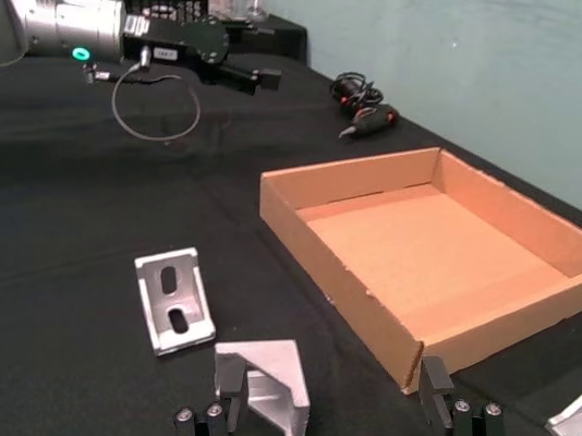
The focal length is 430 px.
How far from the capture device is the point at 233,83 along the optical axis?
1.360 feet

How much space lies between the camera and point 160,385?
227mm

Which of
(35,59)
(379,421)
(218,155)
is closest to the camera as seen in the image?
(379,421)

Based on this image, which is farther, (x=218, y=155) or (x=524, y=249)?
(x=218, y=155)

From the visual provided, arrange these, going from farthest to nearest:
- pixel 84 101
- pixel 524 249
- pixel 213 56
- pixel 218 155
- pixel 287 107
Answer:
pixel 287 107
pixel 84 101
pixel 218 155
pixel 213 56
pixel 524 249

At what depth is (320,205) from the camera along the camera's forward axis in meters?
0.399

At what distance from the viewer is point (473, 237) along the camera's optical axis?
1.244 ft

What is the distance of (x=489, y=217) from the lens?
1.309 ft

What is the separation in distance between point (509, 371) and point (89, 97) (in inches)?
22.88

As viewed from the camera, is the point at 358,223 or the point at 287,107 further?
the point at 287,107

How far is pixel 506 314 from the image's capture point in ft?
0.770

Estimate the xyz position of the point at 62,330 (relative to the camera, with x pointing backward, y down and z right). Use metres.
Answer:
(-0.252, 0.066, -0.134)

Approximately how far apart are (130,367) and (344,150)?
1.187 feet

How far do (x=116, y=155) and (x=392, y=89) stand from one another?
806 mm

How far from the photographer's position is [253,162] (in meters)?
0.464

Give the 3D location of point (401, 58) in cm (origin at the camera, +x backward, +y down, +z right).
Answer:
(-102.7, -38.5, 26.7)

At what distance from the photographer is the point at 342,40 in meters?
1.217

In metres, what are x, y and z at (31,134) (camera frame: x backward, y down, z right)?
(-0.472, -0.091, -0.283)

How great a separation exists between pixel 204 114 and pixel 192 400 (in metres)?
0.426

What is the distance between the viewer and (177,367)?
23.7 cm

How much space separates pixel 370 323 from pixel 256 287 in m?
0.086

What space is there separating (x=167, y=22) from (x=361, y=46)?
0.845m

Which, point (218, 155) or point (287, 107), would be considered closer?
point (218, 155)
